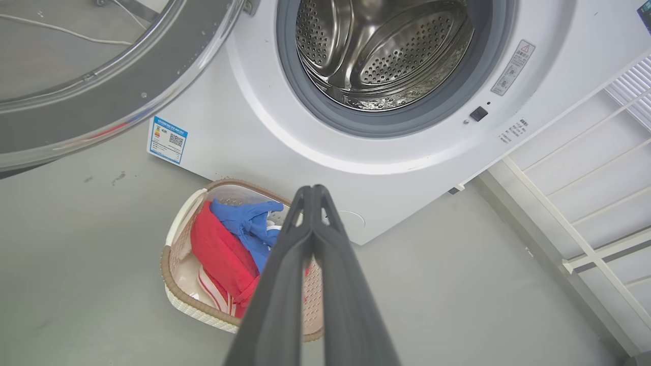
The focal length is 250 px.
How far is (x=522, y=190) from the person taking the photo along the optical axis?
5.637 feet

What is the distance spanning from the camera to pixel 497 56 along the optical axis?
0.368 metres

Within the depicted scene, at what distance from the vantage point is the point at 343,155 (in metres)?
0.520

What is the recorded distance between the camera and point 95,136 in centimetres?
21.3

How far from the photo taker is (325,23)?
0.688 meters

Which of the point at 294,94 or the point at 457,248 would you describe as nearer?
the point at 294,94

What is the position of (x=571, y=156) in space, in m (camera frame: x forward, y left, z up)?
(1.489, -1.553, 0.119)

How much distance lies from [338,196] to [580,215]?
6.132 ft

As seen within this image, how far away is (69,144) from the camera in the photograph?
0.656ft

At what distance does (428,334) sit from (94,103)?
878 mm

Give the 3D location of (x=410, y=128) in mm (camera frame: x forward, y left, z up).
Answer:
(469, -165, 88)

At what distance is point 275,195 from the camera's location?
20.24 inches

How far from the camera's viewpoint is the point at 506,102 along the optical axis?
41.1 centimetres

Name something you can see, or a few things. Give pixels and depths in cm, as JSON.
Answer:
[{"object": "white rack", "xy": [569, 263], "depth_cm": 156.8}]

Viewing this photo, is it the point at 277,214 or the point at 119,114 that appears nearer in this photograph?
the point at 119,114

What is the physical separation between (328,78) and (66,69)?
0.705m

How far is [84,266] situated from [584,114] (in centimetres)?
224.4

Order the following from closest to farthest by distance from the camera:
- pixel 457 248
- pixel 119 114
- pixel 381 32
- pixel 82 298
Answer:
pixel 119 114 → pixel 82 298 → pixel 381 32 → pixel 457 248
